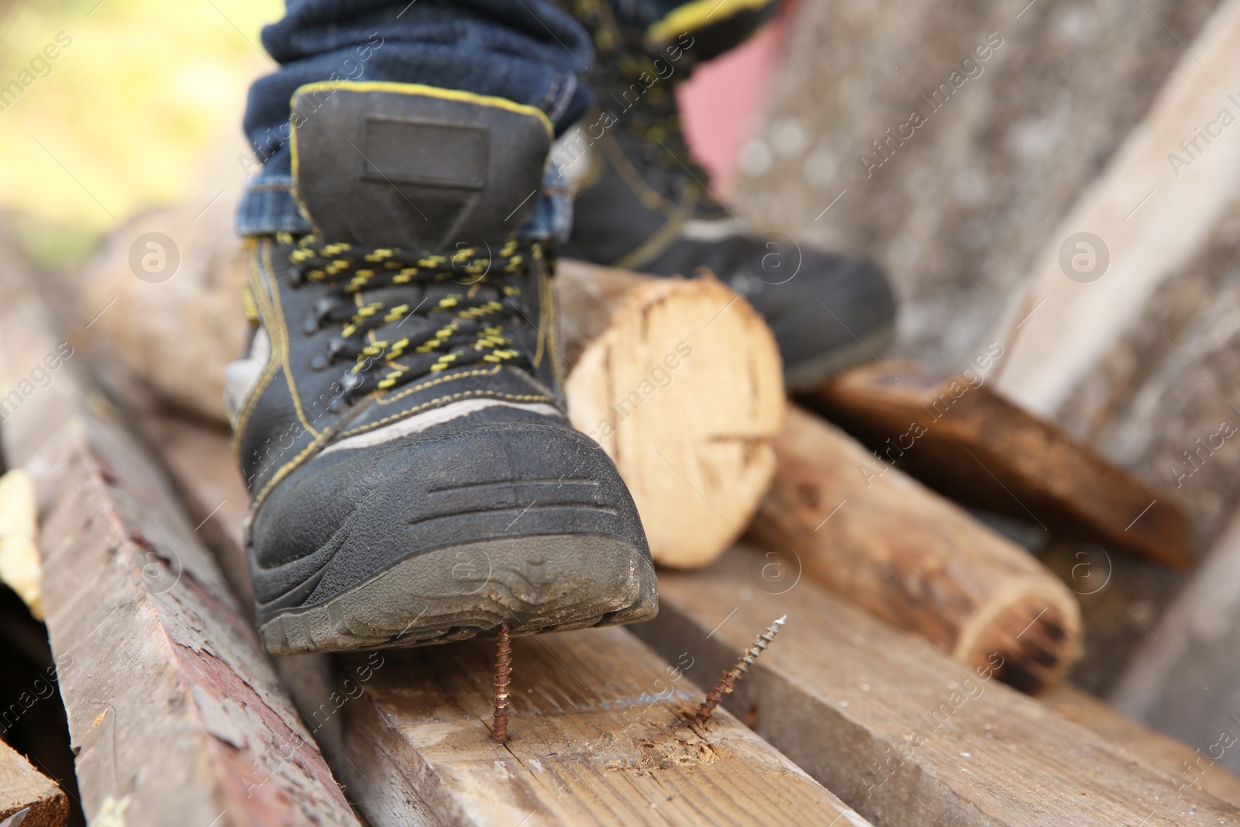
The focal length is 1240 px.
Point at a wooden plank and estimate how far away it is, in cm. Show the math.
Position in the image: (1000, 458)
Edges: (828, 384), (1190, 543)
Apparent span = √((1190 − 828)² + (543 − 384)²) = 395 px
Physical span ≈ 16.7 cm
Distance from the camera = focal length × physical span ÷ apparent span = 1240 × 16.7 ÷ 395 = 52.4 cm
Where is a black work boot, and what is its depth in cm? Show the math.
Position in the image: (418, 391)
Edges: (384, 88), (452, 639)
Apparent span = √((452 − 384)² + (639 − 88)²) = 555 px
Physical span ≈ 16.1 cm
Distance from the camera = focal length × physical span ÷ apparent span = 1240 × 16.1 ÷ 555 = 36.0 cm
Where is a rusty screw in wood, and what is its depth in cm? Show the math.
Position in the image: (502, 687)
Edges: (500, 743), (505, 624)
Apparent span = √((505 − 500)² + (743 − 624)²) = 119 px
Physical span ≈ 3.0 cm
Distance from the camera = focal length × physical span ÷ apparent span = 1240 × 3.0 ÷ 119 = 31.3 cm
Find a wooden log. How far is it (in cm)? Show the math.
Position in the image: (613, 343)
Edges: (87, 294), (781, 423)
Apparent span = √((781 − 87)² + (423 − 294)²) = 706 px
Physical span ≈ 27.7 cm
Distance from the camera = focal length × physical span ÷ apparent span = 1240 × 27.7 ÷ 706 = 48.7 cm
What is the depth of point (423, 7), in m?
0.392
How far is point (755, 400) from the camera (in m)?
0.499
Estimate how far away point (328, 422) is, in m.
0.359
